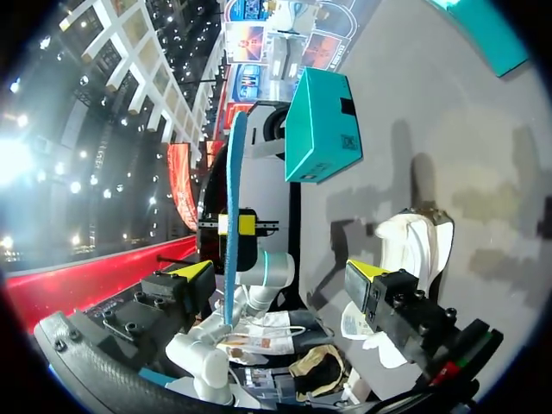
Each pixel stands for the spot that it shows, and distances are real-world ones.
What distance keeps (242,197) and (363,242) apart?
92.14 inches

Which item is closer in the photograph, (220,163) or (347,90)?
(347,90)

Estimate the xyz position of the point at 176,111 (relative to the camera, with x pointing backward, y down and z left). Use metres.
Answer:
(-6.035, -3.570, 4.244)

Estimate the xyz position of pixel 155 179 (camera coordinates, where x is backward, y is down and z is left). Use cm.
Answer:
(-562.2, -69.7, 458.0)

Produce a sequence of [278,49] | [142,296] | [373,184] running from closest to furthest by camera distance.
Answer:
[142,296]
[373,184]
[278,49]

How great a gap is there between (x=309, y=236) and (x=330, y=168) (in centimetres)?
42.6

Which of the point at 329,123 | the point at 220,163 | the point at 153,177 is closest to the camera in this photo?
the point at 329,123

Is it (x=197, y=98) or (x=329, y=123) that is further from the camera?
(x=197, y=98)

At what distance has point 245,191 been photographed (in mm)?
2650

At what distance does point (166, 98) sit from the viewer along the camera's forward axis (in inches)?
209.13

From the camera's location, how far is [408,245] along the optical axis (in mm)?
180

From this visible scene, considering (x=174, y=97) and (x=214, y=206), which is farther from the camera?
(x=174, y=97)

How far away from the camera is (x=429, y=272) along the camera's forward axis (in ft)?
0.533

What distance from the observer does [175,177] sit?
239.73 inches

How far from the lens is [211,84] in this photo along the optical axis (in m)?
6.456

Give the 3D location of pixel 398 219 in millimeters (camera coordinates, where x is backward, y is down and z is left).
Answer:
(-204, 27, -155)

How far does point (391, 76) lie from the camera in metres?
0.279

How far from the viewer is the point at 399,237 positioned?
189 millimetres

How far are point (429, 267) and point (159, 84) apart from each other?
7765 mm

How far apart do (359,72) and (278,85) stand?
6477mm

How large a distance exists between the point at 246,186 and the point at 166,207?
5.295 meters

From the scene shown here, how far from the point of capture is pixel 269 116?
2846mm

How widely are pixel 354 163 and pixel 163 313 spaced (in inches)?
20.66
